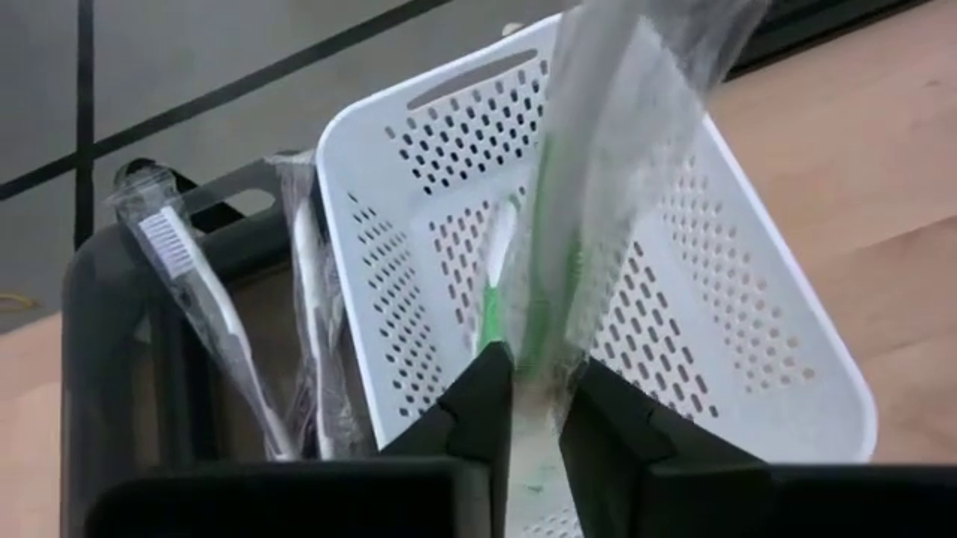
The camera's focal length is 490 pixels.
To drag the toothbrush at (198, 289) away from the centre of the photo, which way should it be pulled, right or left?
left
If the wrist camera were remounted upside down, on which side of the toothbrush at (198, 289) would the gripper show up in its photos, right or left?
left
